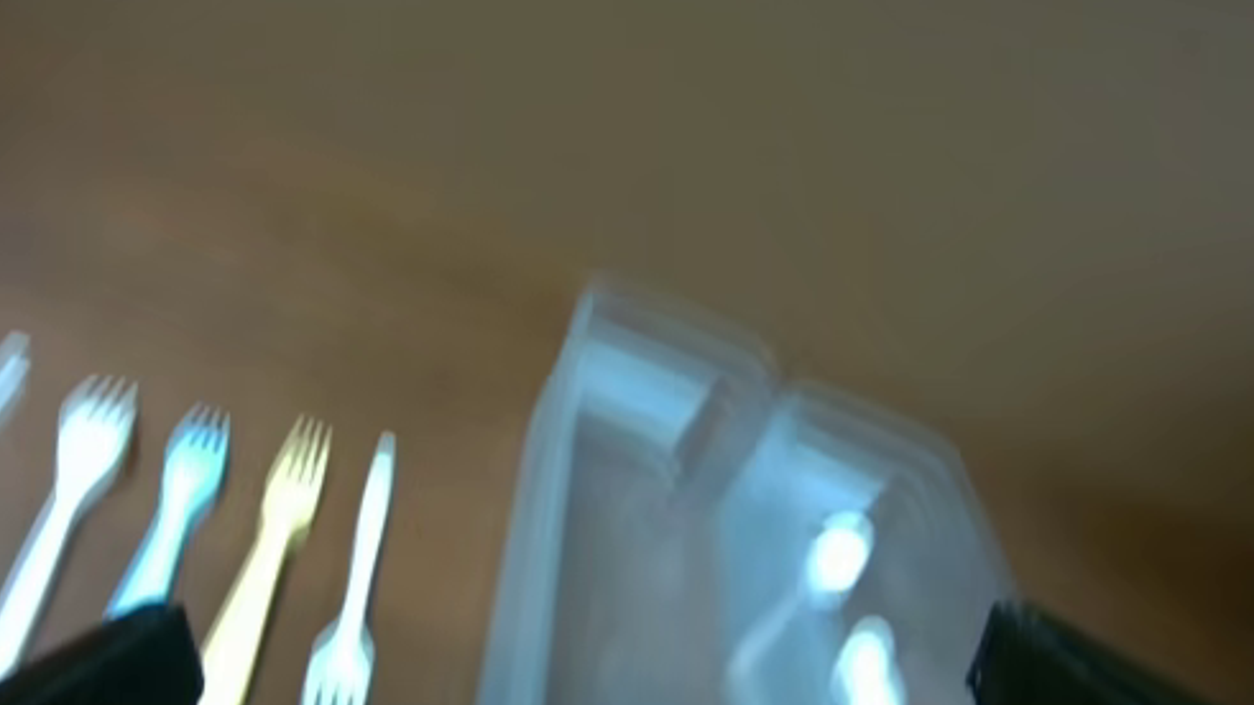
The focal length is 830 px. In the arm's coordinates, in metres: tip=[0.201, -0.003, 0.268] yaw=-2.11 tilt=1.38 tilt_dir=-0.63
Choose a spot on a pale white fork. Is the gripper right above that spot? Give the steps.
Pale white fork: pixel (346, 652)
Where the gripper would land: below the image
Error right in the image ≈ 0.008 m
Error up in the image ≈ 0.152 m
Image right, in the arm's axes = (cos(yaw), sin(yaw)) = (cos(-2.11), sin(-2.11)) = (-0.513, -0.858)
Image up, in the arm's axes = (-sin(yaw), cos(yaw)) = (0.858, -0.513)
Move = error right × image right + error up × image up = 0.008 × (-0.513, -0.858) + 0.152 × (0.858, -0.513) = (0.126, -0.085) m
New position = tip + move = (0.201, -0.003) + (0.126, -0.085) = (0.327, -0.088) m
Length of the move = √(0.126² + (-0.085)²) = 0.152 m
Lined up (within 0.02 m)? 0.152 ≥ 0.02, so no
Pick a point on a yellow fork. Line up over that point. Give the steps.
Yellow fork: pixel (300, 461)
Where the gripper would land: below the image
Error right in the image ≈ -0.039 m
Error up in the image ≈ 0.253 m
Image right, in the arm's axes = (cos(yaw), sin(yaw)) = (cos(-2.11), sin(-2.11)) = (-0.513, -0.858)
Image up, in the arm's axes = (-sin(yaw), cos(yaw)) = (0.858, -0.513)
Move = error right × image right + error up × image up = -0.039 × (-0.513, -0.858) + 0.253 × (0.858, -0.513) = (0.237, -0.096) m
New position = tip + move = (0.201, -0.003) + (0.237, -0.096) = (0.438, -0.099) m
Length of the move = √(0.237² + (-0.096)²) = 0.256 m
Lined up before the move (within 0.02 m)? 0.256 ≥ 0.02, so no
